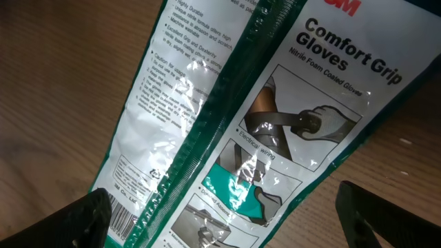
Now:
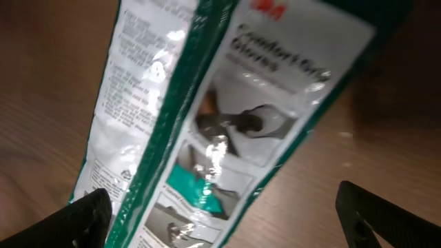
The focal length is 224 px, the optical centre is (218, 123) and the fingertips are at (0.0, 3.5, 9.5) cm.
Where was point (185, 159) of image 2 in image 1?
[228, 159]
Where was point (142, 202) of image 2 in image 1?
[170, 203]
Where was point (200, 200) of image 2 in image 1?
[239, 204]
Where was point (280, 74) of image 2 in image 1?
[349, 74]
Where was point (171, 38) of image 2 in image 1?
[227, 29]
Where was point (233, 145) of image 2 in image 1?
[285, 146]
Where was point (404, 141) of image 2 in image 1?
out of view
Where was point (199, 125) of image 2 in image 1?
[248, 124]
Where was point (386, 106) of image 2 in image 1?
out of view
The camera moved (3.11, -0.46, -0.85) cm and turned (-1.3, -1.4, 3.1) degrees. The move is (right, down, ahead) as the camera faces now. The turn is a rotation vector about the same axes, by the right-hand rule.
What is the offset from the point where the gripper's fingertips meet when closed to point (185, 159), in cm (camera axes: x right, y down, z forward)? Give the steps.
Match in image 1: (228, 159)
Lens distortion: small
With the camera's turn undone = (228, 159) rotated by (1.3, 1.4, -3.1) degrees = (235, 153)
Shift in x = 235 − 185 = 50 px
Pixels from centre = 235 − 218 = 17 px
Depth = (focal length × move right − pixels from centre × move ahead) / shift = (224 × 3.11 − 17 × (-0.85)) / 50 = (696.64 − (-14.45)) / 50 = 711.09 / 50 = 14.2 cm
Right of the camera = (x − centre x) × depth / focal length = (185 − 218) × 14.2 / 224 = -2.1 cm
Down from the camera = (y − centre y) × depth / focal length = (159 − 123) × 14.2 / 224 = 2.3 cm
Offset = (right, down, depth) − fingertips = (-2.1, 2.3, 14.2) − (0.0, 3.5, 9.5) = (-2.1, -1.2, 4.7) cm
If I closed now, would that point be between the fingertips? no
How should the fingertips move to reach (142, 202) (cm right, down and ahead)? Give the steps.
Match in image 1: (170, 203)
Lens distortion: small
With the camera's turn undone = (170, 203) rotated by (1.3, 1.4, -3.1) degrees = (180, 199)
Shift in x = 180 − 142 = 38 px
Pixels from centre = 180 − 218 = -38 px
Depth = (focal length × move right − pixels from centre × move ahead) / shift = (224 × 3.11 − (-38) × (-0.85)) / 38 = (696.64 − 32.3) / 38 = 664.34 / 38 = 17.5 cm
Right of the camera = (x − centre x) × depth / focal length = (142 − 218) × 17.5 / 224 = -5.9 cm
Down from the camera = (y − centre y) × depth / focal length = (202 − 123) × 17.5 / 224 = 6.2 cm
Offset = (right, down, depth) − fingertips = (-5.9, 6.2, 17.5) − (0.0, 3.5, 9.5) = (-5.9, 2.7, 8.0) cm
If I closed now, would that point be between the fingertips? no
